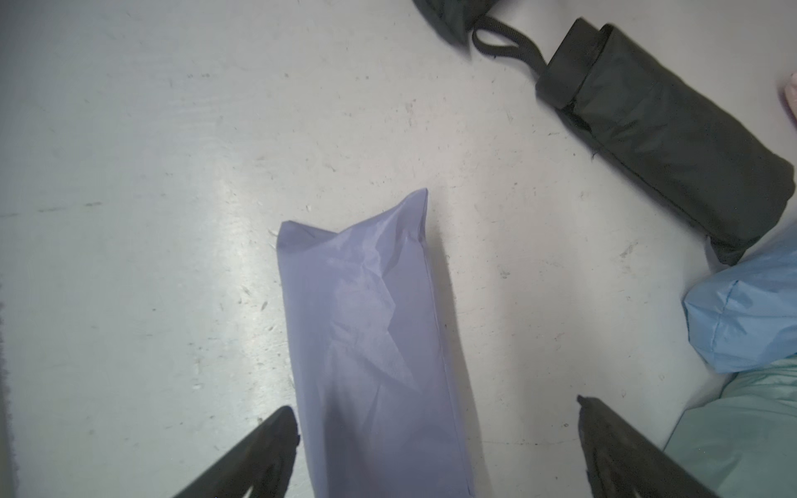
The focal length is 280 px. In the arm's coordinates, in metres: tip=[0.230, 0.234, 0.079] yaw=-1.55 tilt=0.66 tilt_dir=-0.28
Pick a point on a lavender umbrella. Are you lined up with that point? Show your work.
Lavender umbrella: at (366, 336)
Going straight down, the gripper lands at: (401, 394)
Gap right in the picture ≈ -0.016 m
Gap up in the picture ≈ 0.022 m
Picture right, in the arm's axes = (cos(yaw), sin(yaw)) = (cos(-1.55), sin(-1.55)) = (0.021, -1.000)
Picture up, in the arm's axes = (-sin(yaw), cos(yaw)) = (1.000, 0.021)
Move = gap right · picture right + gap up · picture up = -0.016 · (0.021, -1.000) + 0.022 · (1.000, 0.021) = (0.022, 0.016) m
Target = tip + move = (0.230, 0.234) + (0.022, 0.016) = (0.252, 0.250) m
Length of the move = √(0.022² + 0.016²) = 0.027 m
Lined up (within 0.02 m)? 0.027 ≥ 0.02, so no
